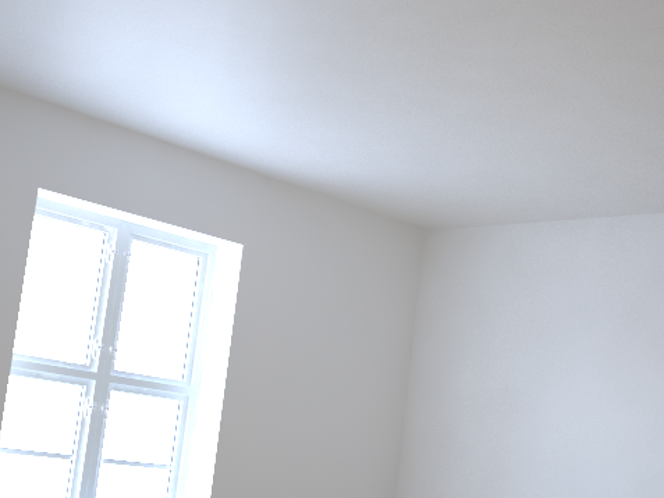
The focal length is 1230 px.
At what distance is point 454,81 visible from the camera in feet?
15.2

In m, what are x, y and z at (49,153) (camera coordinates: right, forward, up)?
(-1.27, 5.65, 0.43)

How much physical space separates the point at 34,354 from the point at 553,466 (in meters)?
2.69

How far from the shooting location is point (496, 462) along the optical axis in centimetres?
666

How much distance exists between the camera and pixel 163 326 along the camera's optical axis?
6348 millimetres

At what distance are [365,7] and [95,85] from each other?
1.67 m

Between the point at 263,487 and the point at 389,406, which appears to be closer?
the point at 263,487

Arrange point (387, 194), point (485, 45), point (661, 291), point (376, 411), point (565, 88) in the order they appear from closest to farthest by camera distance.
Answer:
point (485, 45)
point (565, 88)
point (661, 291)
point (387, 194)
point (376, 411)

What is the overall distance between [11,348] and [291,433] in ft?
5.63

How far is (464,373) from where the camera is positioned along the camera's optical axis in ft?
22.8

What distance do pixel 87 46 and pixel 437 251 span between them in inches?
120

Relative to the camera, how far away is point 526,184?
6.02 meters

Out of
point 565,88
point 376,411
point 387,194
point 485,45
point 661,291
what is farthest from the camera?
point 376,411

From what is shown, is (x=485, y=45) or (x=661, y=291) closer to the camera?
(x=485, y=45)

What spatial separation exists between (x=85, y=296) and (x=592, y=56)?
291 cm

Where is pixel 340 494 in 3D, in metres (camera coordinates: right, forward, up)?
(0.05, 6.81, -1.37)

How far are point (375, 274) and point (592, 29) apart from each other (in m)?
3.29

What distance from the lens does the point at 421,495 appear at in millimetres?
6988

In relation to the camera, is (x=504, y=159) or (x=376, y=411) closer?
(x=504, y=159)

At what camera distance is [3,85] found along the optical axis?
17.9 feet

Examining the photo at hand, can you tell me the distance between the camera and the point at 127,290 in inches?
244

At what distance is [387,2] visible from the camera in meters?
3.97

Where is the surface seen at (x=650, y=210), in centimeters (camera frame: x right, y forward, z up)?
(162, 623, 20)
